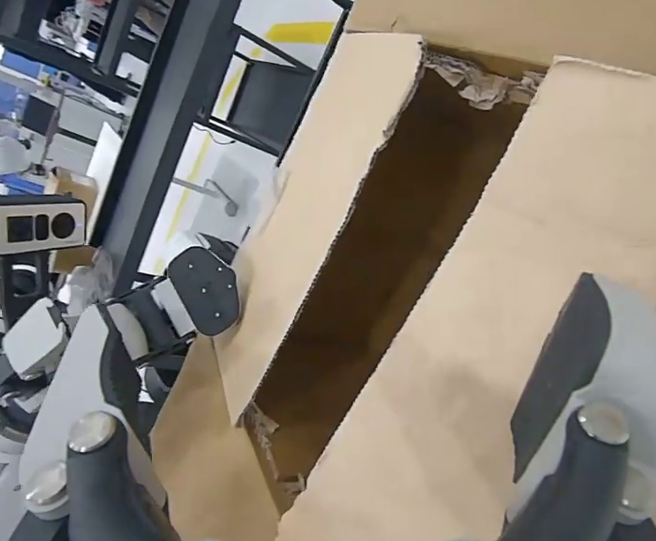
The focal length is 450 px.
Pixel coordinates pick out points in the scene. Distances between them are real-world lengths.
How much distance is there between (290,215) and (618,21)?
20.1 centimetres

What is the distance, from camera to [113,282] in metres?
0.670

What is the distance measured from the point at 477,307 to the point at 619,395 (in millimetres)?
77

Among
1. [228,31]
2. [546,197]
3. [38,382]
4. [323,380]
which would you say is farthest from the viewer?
[228,31]

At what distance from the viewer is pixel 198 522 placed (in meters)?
0.278

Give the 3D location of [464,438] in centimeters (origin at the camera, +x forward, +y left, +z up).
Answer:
(14.5, -4.3, -5.5)

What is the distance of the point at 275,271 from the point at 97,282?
541 mm

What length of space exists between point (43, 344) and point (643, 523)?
0.220 metres

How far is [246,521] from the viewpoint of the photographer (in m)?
0.243

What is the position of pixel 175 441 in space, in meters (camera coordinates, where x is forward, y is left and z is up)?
(0.335, 0.110, -0.123)

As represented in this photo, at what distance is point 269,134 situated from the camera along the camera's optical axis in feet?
5.108

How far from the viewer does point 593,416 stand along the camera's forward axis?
0.070 metres

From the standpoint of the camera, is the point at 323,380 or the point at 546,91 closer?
the point at 546,91

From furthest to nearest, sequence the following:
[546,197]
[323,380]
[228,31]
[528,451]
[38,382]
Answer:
[228,31] > [323,380] > [38,382] > [546,197] > [528,451]

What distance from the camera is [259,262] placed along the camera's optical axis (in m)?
0.309

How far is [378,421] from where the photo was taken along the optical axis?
6.93 inches

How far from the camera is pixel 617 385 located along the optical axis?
73 millimetres

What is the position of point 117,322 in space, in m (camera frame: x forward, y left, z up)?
(0.292, 0.132, -0.033)

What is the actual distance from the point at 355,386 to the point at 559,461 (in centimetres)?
29.0

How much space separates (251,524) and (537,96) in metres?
0.240

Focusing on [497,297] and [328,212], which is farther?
[328,212]

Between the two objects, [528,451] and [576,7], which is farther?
[576,7]

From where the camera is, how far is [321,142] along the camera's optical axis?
0.911 feet
